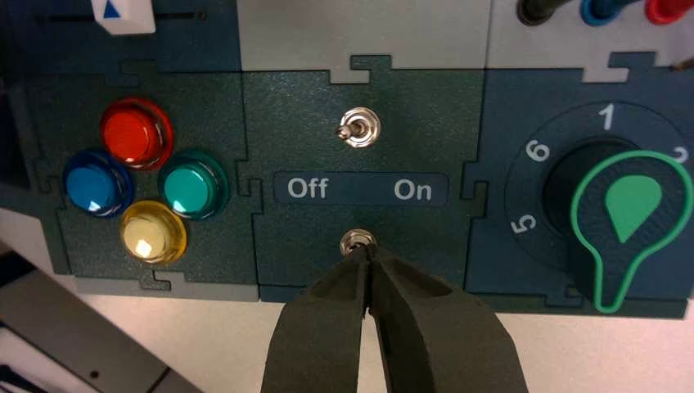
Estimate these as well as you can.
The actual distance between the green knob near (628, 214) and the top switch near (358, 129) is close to 10 cm.
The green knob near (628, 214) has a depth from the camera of 12 cm.
